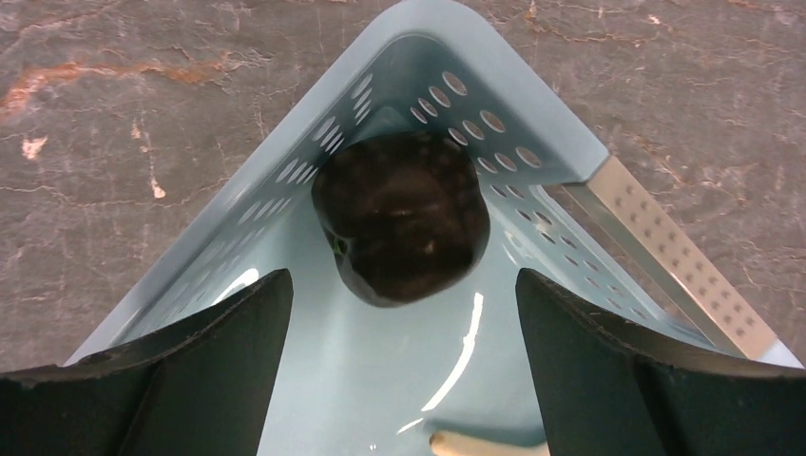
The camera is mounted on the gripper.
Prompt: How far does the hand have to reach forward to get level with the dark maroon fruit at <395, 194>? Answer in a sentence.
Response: The along-axis distance from the fingertips to the dark maroon fruit at <395, 194> works out to 11 millimetres.

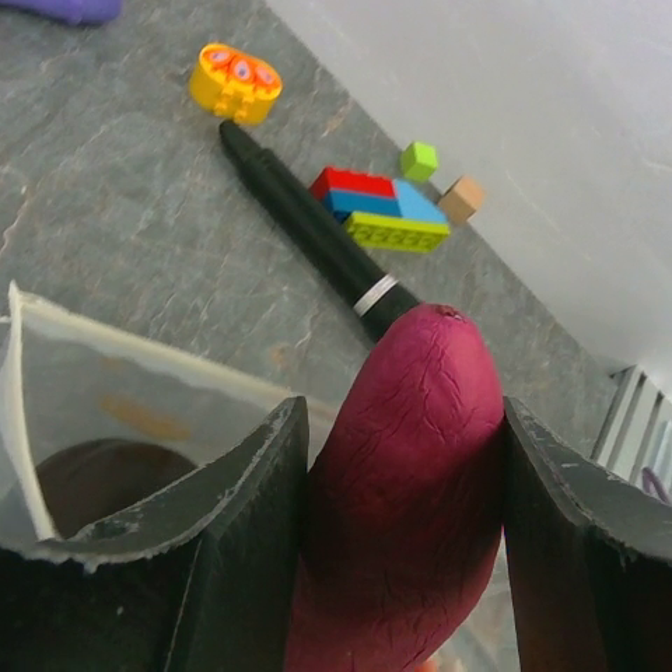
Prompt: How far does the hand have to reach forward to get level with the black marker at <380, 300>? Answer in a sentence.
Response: The along-axis distance from the fingertips to the black marker at <380, 300> works out to 222 millimetres.

